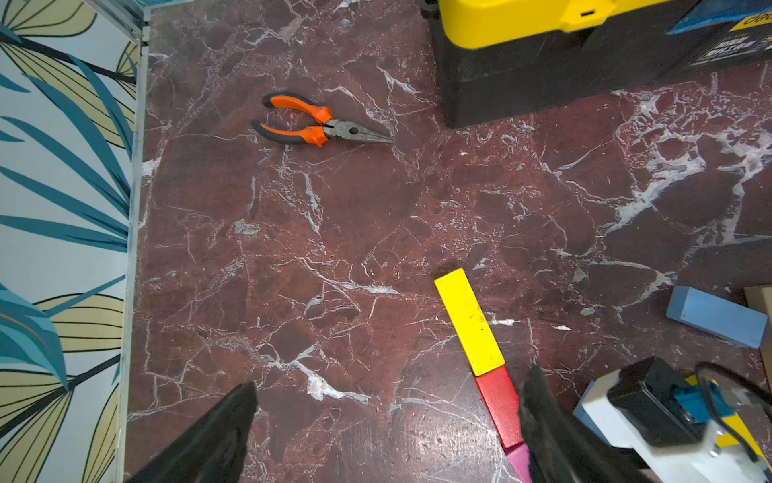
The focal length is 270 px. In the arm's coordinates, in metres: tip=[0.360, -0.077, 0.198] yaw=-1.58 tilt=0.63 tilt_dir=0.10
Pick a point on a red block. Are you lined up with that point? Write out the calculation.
Red block: at (494, 383)
Going straight down, the gripper lands at: (400, 323)
Error right in the image ≈ 0.084 m
Error up in the image ≈ -0.048 m
Image right, in the arm's axes = (cos(yaw), sin(yaw)) = (cos(-1.58), sin(-1.58)) = (-0.009, -1.000)
Image up, in the arm's axes = (-sin(yaw), cos(yaw)) = (1.000, -0.009)
Move = error right · image right + error up · image up = 0.084 · (-0.009, -1.000) + (-0.048) · (1.000, -0.009) = (-0.049, -0.084) m
New position = tip + move = (0.360, -0.077) + (-0.049, -0.084) = (0.311, -0.161) m
Length of the move = √((-0.049)² + (-0.084)²) = 0.097 m
Lined up (within 0.02 m)? 0.097 ≥ 0.02, so no
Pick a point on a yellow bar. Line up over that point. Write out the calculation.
Yellow bar: at (475, 336)
Going straight down, the gripper lands at: (400, 323)
Error right in the image ≈ 0.070 m
Error up in the image ≈ -0.009 m
Image right, in the arm's axes = (cos(yaw), sin(yaw)) = (cos(-1.58), sin(-1.58)) = (-0.009, -1.000)
Image up, in the arm's axes = (-sin(yaw), cos(yaw)) = (1.000, -0.009)
Move = error right · image right + error up · image up = 0.070 · (-0.009, -1.000) + (-0.009) · (1.000, -0.009) = (-0.010, -0.070) m
New position = tip + move = (0.360, -0.077) + (-0.010, -0.070) = (0.350, -0.147) m
Length of the move = √((-0.010)² + (-0.070)²) = 0.071 m
Already lined up (within 0.02 m)? 0.071 ≥ 0.02, so no
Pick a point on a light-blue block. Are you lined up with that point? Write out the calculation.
Light-blue block: at (703, 310)
Going straight down, the gripper lands at: (400, 323)
Error right in the image ≈ 0.263 m
Error up in the image ≈ 0.013 m
Image right, in the arm's axes = (cos(yaw), sin(yaw)) = (cos(-1.58), sin(-1.58)) = (-0.009, -1.000)
Image up, in the arm's axes = (-sin(yaw), cos(yaw)) = (1.000, -0.009)
Move = error right · image right + error up · image up = 0.263 · (-0.009, -1.000) + 0.013 · (1.000, -0.009) = (0.011, -0.263) m
New position = tip + move = (0.360, -0.077) + (0.011, -0.263) = (0.371, -0.340) m
Length of the move = √(0.011² + (-0.263)²) = 0.263 m
Lined up (within 0.02 m)? 0.263 ≥ 0.02, so no
